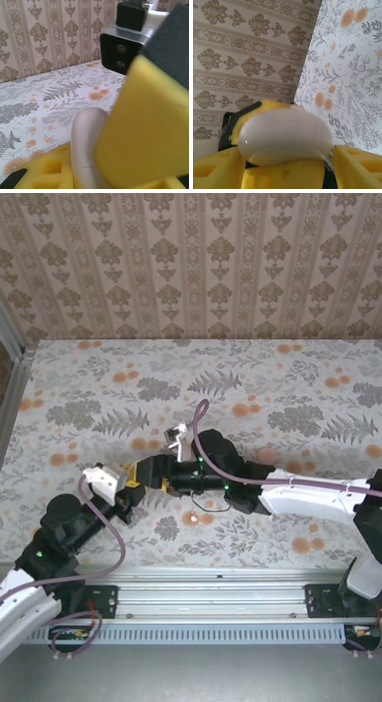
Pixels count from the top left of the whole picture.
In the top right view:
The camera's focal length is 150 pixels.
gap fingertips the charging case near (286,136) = 33 millimeters
